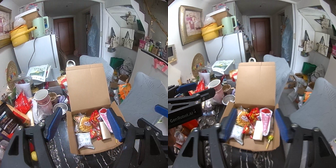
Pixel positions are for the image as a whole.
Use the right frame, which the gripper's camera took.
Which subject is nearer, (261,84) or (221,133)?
(221,133)

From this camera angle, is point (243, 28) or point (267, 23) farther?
point (267, 23)

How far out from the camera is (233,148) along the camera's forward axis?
300 mm

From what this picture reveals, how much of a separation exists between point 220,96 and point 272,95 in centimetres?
33.2

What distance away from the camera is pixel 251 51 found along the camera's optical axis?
119.3cm

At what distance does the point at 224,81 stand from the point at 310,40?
2013 millimetres

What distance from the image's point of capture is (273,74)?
0.429m

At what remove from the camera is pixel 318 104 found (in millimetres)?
383

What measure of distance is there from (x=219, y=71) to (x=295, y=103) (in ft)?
4.520

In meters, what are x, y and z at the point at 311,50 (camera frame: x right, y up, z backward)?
(1.406, 0.832, -1.401)

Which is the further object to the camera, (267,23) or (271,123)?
(267,23)

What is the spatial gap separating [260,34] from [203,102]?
3.634 metres

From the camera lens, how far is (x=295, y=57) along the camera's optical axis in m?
1.593

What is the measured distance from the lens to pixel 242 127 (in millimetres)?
364

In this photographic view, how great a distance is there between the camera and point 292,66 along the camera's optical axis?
68.46 inches

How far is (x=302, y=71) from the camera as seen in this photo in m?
1.799

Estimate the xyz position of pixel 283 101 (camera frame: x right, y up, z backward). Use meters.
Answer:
(0.606, -0.329, -1.420)
